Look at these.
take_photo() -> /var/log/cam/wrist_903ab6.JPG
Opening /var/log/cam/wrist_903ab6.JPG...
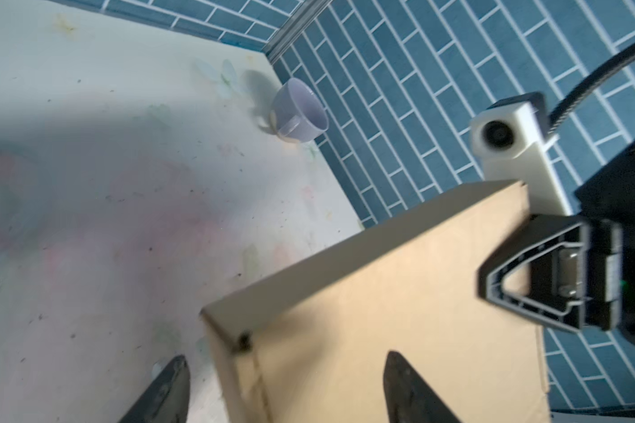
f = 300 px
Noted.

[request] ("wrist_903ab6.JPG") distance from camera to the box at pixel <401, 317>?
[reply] The depth is 13.2 centimetres.
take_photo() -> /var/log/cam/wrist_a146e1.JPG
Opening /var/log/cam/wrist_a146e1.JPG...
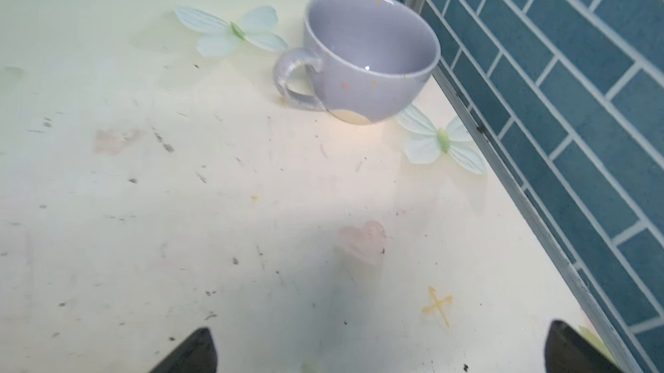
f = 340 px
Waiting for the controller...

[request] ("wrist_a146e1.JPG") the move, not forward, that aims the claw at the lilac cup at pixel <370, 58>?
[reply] You'd go 0.1 centimetres to the left and 0.6 centimetres up.
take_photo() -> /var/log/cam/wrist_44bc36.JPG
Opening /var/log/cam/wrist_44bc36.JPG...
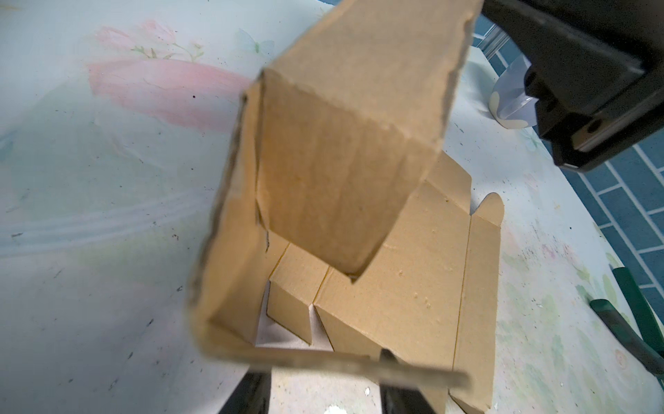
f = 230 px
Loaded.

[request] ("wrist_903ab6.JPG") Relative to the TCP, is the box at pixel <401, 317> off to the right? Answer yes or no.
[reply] Yes.
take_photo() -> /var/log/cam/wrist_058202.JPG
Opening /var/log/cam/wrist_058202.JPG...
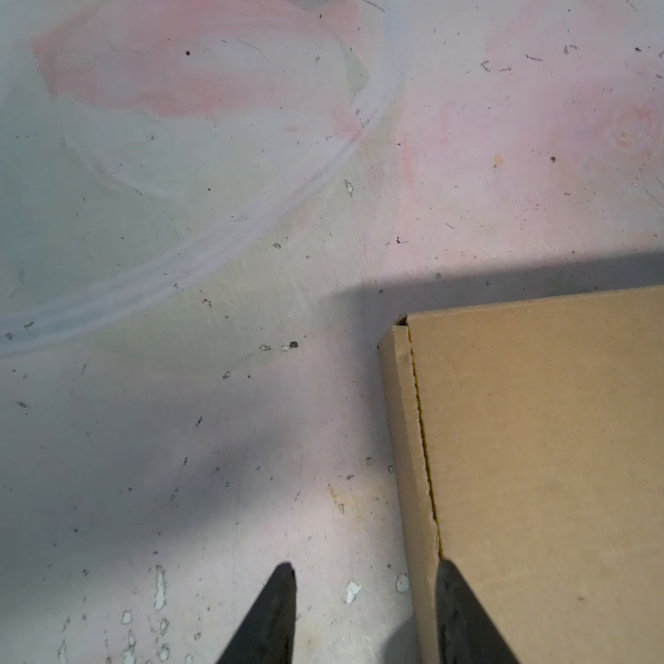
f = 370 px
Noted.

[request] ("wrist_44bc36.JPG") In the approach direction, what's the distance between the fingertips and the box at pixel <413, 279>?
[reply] 11.8 centimetres.
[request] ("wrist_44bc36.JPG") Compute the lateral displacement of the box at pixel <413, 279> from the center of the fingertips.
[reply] Around 9.0 centimetres to the right.
